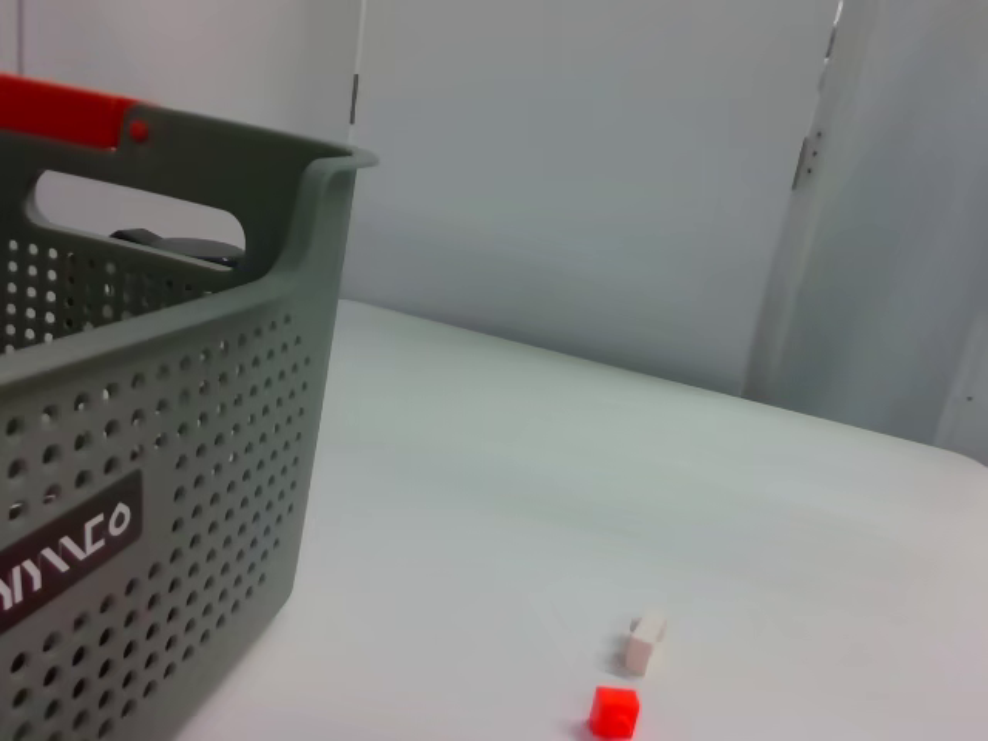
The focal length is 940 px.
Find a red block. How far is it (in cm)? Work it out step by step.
Pixel: (615, 706)
Endpoints: (592, 712), (637, 715)
Apparent size = sqrt((637 - 592)**2 + (715 - 712)**2) = 45 px
True size ~ 1.7 cm
Distance from the camera = focal length * true size / apparent size = 940 * 1.7 / 45 = 35.5 cm
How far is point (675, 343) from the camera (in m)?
0.866
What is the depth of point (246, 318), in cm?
28.7
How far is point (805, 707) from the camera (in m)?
0.397
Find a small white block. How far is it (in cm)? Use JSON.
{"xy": [646, 636], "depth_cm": 40.4}
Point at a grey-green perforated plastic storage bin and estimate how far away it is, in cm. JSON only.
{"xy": [159, 428], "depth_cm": 25.7}
